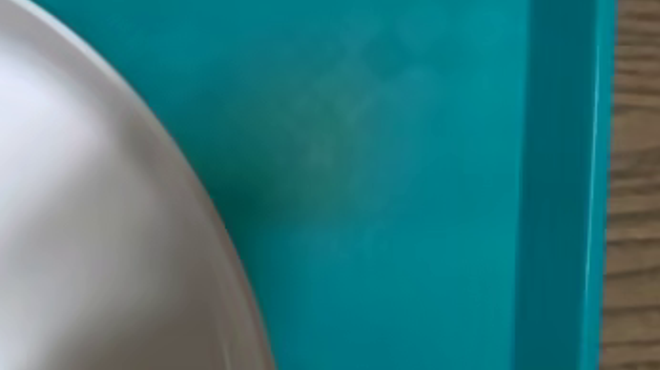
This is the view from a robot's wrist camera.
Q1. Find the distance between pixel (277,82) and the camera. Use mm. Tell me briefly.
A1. Maybe 168 millimetres.

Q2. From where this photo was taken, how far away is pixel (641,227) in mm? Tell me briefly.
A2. It's about 182 millimetres away.

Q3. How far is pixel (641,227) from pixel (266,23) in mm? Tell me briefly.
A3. Approximately 119 millimetres.

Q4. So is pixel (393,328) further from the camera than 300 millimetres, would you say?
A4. No

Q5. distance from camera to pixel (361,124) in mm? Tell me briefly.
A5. Looks like 171 millimetres.

